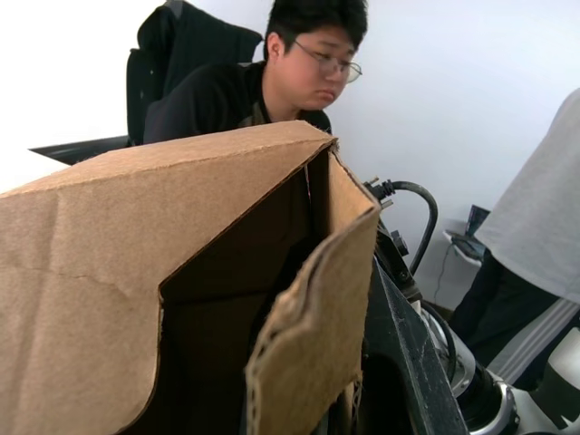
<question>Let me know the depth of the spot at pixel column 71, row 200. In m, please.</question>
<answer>0.062 meters or so.</answer>
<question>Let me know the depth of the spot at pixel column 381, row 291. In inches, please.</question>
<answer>Close to 2.8 inches.</answer>
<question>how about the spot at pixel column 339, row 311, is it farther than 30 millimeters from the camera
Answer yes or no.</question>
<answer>Yes.</answer>
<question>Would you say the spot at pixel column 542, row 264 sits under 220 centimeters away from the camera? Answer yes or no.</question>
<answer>Yes.</answer>
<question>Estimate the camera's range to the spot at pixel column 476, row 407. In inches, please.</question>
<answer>Roughly 10.9 inches.</answer>
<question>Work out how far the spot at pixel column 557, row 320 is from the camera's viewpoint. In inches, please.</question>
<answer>Roughly 37.2 inches from the viewpoint.</answer>
